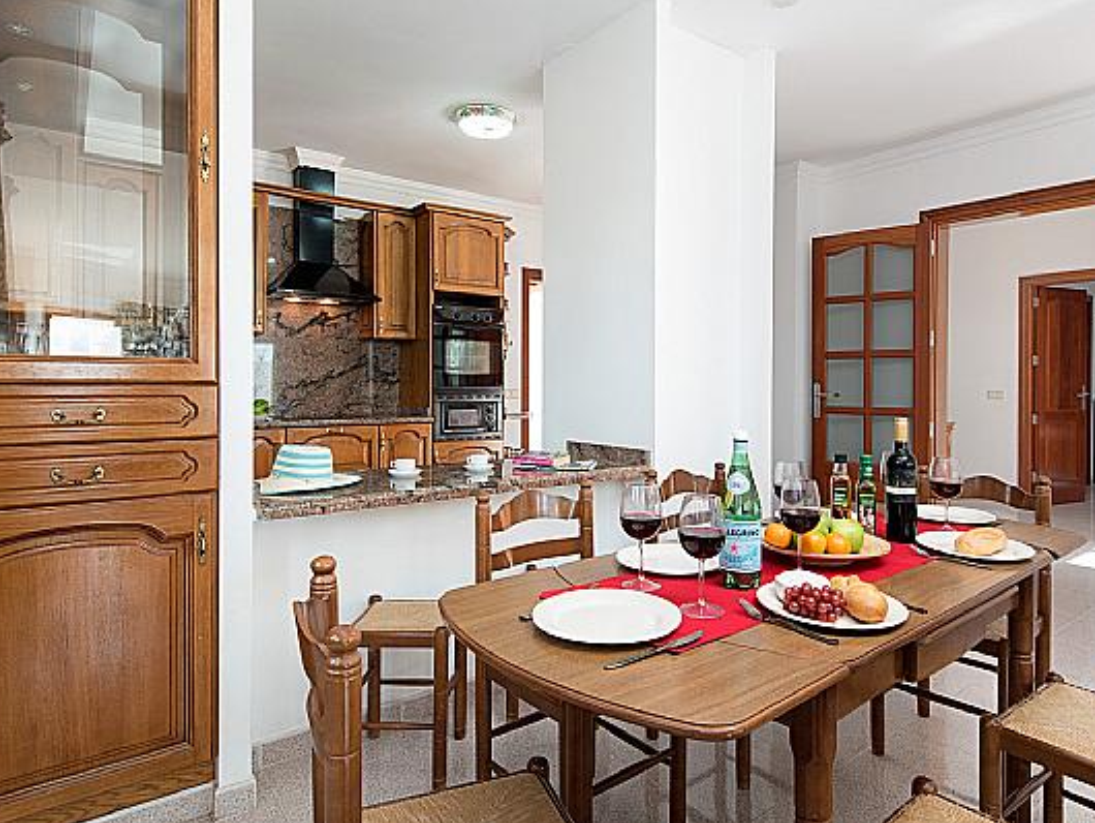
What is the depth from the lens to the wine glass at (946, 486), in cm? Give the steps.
Edges: (930, 464), (951, 522)
True size parallel to the image plane ≈ 16.2 cm
Size in the image = √((951 - 930)² + (522 - 464)²) = 62 px
Focal length ≈ 800 px
Depth = focal length × true size / size in the image = 800 × 16.2 / 62 = 209.0 cm
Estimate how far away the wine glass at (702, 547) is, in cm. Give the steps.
Edges: (701, 493), (701, 619)
True size parallel to the image plane ≈ 23.4 cm
Size in the image = 619 - 493 = 126 px
Depth = focal length × true size / size in the image = 800 × 23.4 / 126 = 148.6 cm
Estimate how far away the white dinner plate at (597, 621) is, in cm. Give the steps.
Edges: (530, 617), (682, 617)
True size parallel to the image plane ≈ 27.4 cm
Size in the image = 682 - 530 = 152 px
Depth = focal length × true size / size in the image = 800 × 27.4 / 152 = 144.2 cm
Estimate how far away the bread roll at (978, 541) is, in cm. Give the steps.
Edges: (955, 543), (1008, 540)
True size parallel to the image plane ≈ 12.4 cm
Size in the image = √((1008 - 955)² + (543 - 540)²) = 53 px
Depth = focal length × true size / size in the image = 800 × 12.4 / 53 = 187.2 cm
